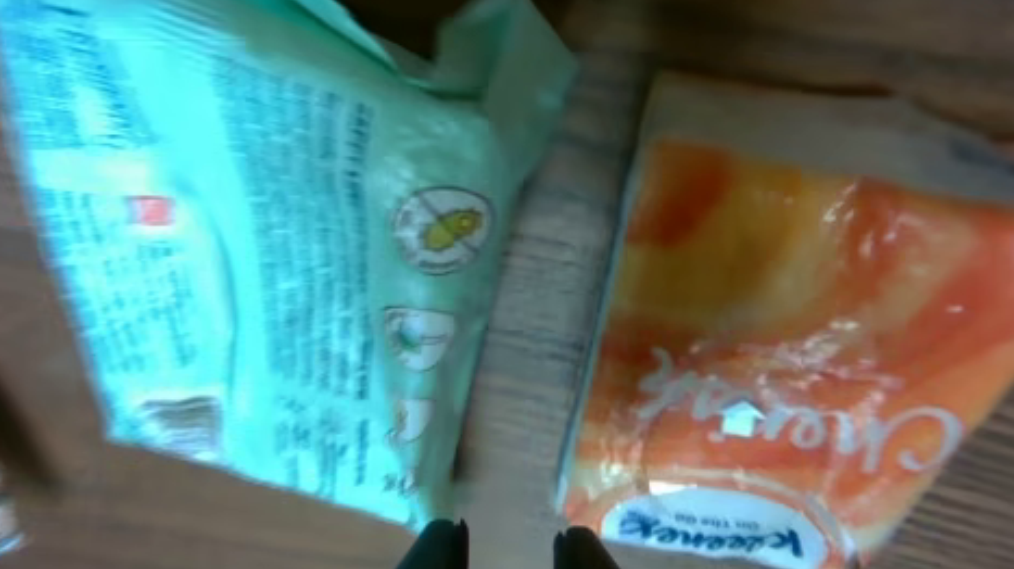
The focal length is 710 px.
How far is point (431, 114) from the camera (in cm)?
7.3
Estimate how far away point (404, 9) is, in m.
0.098
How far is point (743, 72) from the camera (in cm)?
9.4
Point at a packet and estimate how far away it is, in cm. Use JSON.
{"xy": [843, 292], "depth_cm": 8.1}
